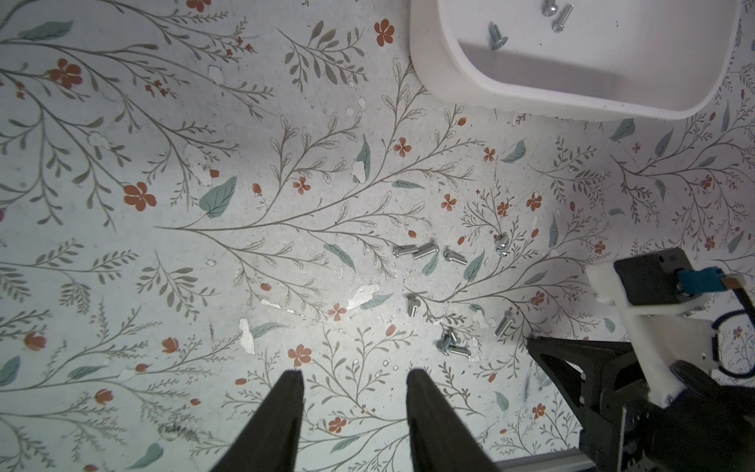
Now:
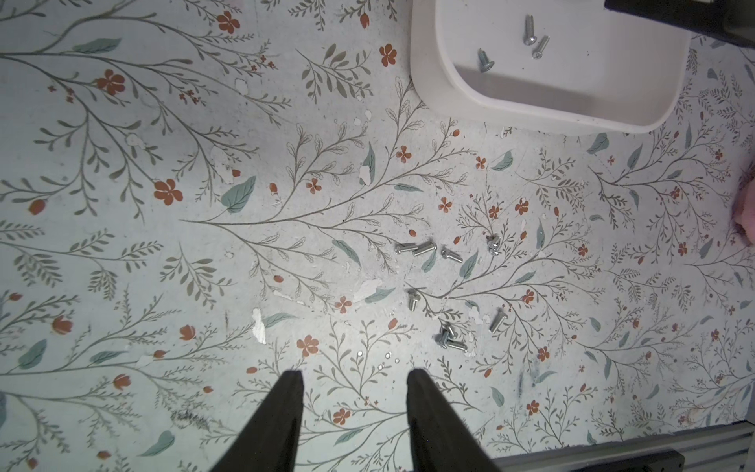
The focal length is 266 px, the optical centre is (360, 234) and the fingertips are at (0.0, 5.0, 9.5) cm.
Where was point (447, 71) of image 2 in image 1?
[452, 52]
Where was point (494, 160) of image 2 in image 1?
[505, 151]
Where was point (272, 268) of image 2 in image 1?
[259, 275]
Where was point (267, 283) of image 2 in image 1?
[254, 291]
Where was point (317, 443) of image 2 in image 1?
[312, 451]
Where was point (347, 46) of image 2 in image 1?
[336, 23]
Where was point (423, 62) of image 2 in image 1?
[424, 41]
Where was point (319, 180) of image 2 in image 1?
[308, 179]
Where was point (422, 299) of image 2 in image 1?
[422, 304]
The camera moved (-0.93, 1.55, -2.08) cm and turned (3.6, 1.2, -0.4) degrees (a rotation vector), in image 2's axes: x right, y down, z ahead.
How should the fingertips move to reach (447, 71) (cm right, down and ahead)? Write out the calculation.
Same point in image 1: (452, 52)
Lens distortion: small
With the camera's turn undone = (452, 52) rotated by (-3.6, -1.2, 0.4) degrees = (443, 77)
Shift in y = 77 - 71 = 6 px, too small to triangulate
Estimated depth ~ 17.6 cm
Right of the camera ~ 5.9 cm
Down from the camera ~ -10.2 cm
Offset = (right, down, depth) - fingertips = (5.9, -10.2, 17.6) - (0.0, 5.0, 9.5) = (5.9, -15.2, 8.1) cm
Between the fingers? no
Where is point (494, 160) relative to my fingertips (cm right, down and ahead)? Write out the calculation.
Same point in image 1: (505, 151)
Lens distortion: small
With the camera's turn undone = (505, 151) rotated by (-3.6, -1.2, 0.4) degrees = (496, 171)
Shift in y = 171 - 160 = 11 px
Pixels from centre = 171 - 234 = -63 px
Depth = (focal length * move down - pixels from centre * move ahead) / shift = (266 * 1.55 - (-63) * (-2.08)) / 11 = (412.3 - 131.04) / 11 = 281.26 / 11 = 25.6 cm
Right of the camera ~ 13.1 cm
Down from the camera ~ -6.7 cm
Offset = (right, down, depth) - fingertips = (13.1, -6.7, 25.6) - (0.0, 5.0, 9.5) = (13.1, -11.7, 16.1) cm
Between the fingers? no
